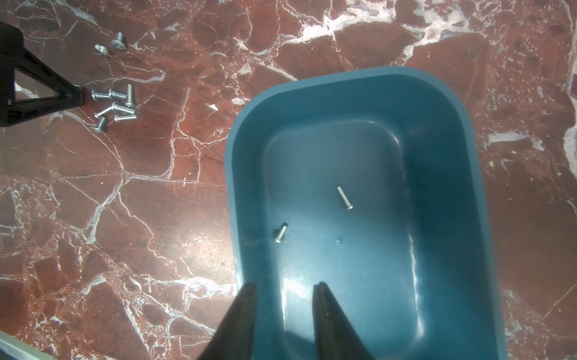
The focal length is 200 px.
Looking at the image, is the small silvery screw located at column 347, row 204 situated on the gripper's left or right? Right, judging by the image.
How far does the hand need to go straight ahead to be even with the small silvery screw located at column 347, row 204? It's 0.103 m.
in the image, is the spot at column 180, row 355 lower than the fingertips Yes.
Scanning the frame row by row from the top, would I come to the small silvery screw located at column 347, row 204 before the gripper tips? Yes.
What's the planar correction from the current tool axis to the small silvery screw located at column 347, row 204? Move the gripper 0.060 m right and 0.022 m down.
